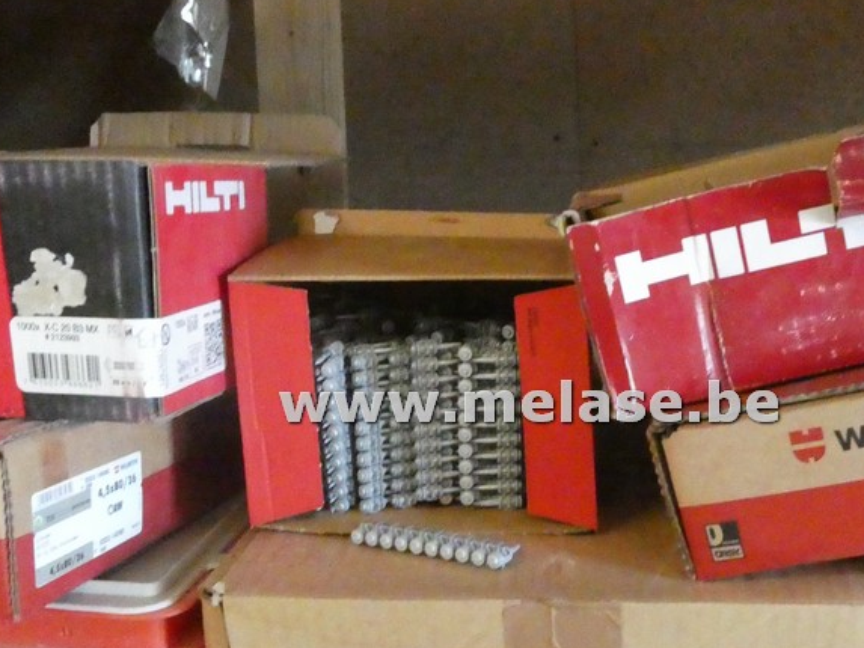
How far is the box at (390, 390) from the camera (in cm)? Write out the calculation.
Endpoints: (232, 369), (593, 369)
Physical size ≈ 18.6 cm
Size in the image = 593 - 232 = 361 px
Focal length ≈ 1140 px
Distance = focal length × physical size / size in the image = 1140 × 18.6 / 361 = 58.7 cm
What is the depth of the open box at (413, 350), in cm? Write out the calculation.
Endpoints: (232, 369), (593, 371)
Physical size ≈ 18.7 cm
Size in the image = √((593 - 232)² + (371 - 369)²) = 361 px
Distance = focal length × physical size / size in the image = 1140 × 18.7 / 361 = 59.1 cm
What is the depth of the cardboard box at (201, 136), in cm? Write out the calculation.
Endpoints: (91, 128), (343, 139)
Physical size ≈ 17.3 cm
Size in the image = √((343 - 91)² + (139 - 128)²) = 252 px
Distance = focal length × physical size / size in the image = 1140 × 17.3 / 252 = 78.3 cm
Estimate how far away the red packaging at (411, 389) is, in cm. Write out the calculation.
Endpoints: (231, 363), (593, 363)
Physical size ≈ 18.7 cm
Size in the image = 593 - 231 = 362 px
Distance = focal length × physical size / size in the image = 1140 × 18.7 / 362 = 58.9 cm
